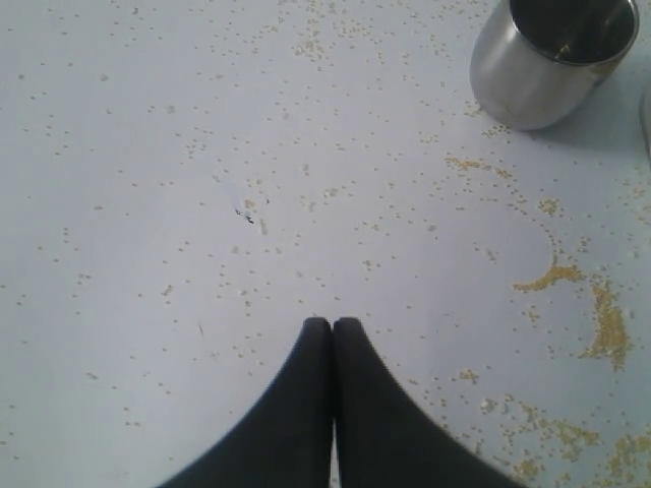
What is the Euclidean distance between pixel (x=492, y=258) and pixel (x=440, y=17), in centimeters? 17.0
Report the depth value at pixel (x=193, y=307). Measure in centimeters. 27.7
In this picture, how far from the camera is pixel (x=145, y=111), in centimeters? 31.6
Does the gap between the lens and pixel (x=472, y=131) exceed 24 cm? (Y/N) Y
